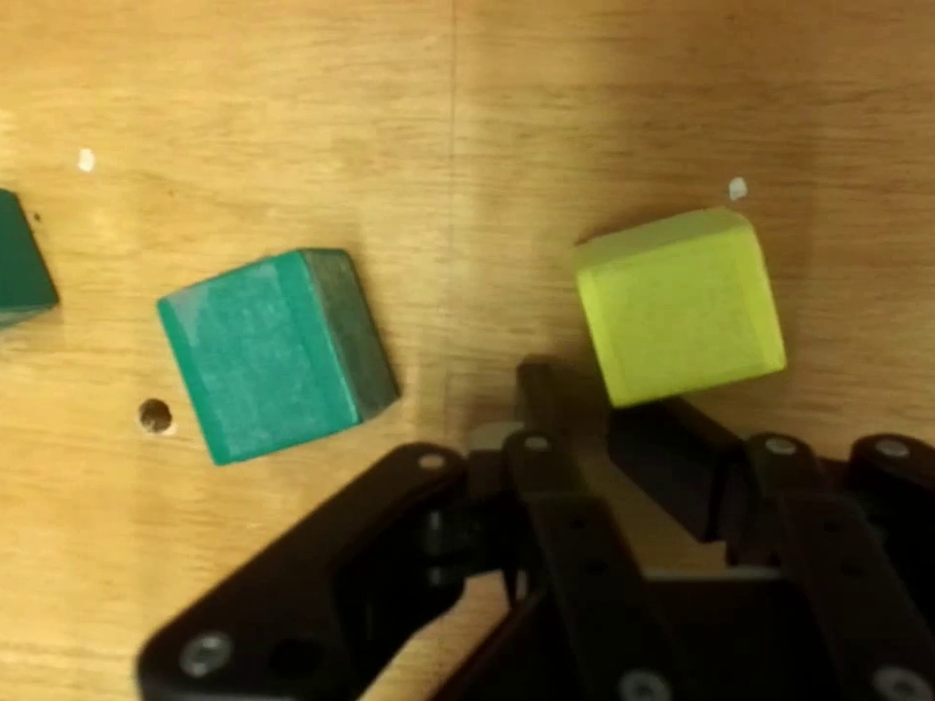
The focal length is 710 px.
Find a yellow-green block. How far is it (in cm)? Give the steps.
Pixel: (685, 312)
Edges: (588, 328), (770, 283)
Apparent size = sqrt((770 - 588)^2 + (328 - 283)^2) = 187 px
Physical size: about 3.4 cm
Depth = focal length * physical size / apparent size = 710 * 3.4 / 187 = 12.9 cm
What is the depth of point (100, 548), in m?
0.200
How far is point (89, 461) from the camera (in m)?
0.197
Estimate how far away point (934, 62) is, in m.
0.149
